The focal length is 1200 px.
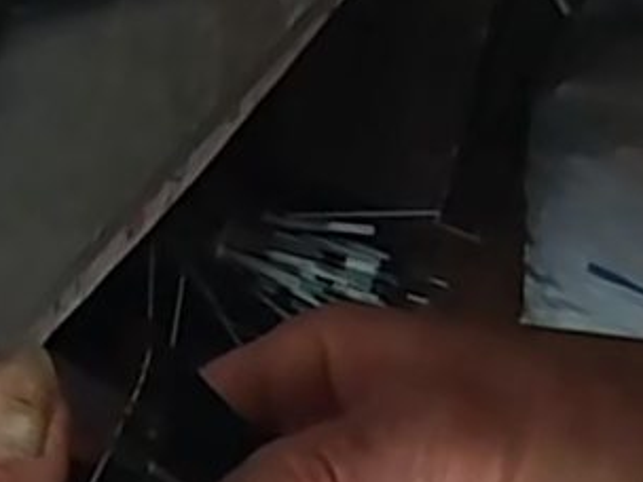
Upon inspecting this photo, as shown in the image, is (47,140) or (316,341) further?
(47,140)

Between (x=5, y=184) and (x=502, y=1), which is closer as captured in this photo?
(x=5, y=184)

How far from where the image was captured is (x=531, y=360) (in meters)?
0.269

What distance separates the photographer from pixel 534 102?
1086mm

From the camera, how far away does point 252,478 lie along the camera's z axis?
24.6 centimetres

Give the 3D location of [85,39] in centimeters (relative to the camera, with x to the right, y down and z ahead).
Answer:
(-8.2, -7.1, 41.4)

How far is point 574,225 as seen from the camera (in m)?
1.095

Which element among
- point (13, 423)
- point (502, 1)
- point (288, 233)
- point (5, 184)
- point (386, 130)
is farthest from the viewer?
point (288, 233)

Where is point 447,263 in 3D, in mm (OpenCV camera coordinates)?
(131, 23, 1263)

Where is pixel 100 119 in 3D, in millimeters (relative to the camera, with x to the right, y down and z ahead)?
(-74, -41, 396)

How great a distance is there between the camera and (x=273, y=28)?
423mm

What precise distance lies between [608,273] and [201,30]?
0.781 meters

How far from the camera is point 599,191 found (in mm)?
1043

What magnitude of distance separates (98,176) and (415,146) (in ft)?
2.476

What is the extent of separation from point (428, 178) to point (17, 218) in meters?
0.805

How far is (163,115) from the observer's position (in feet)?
1.301

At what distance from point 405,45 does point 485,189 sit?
22.1 centimetres

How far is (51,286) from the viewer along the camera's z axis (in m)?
0.361

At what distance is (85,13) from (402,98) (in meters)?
0.676

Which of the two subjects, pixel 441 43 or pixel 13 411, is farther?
pixel 441 43

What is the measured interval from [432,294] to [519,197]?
0.146 m

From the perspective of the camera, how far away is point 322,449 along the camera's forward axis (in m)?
0.250

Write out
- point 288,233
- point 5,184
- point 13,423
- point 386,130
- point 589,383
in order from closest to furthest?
1. point 13,423
2. point 589,383
3. point 5,184
4. point 386,130
5. point 288,233
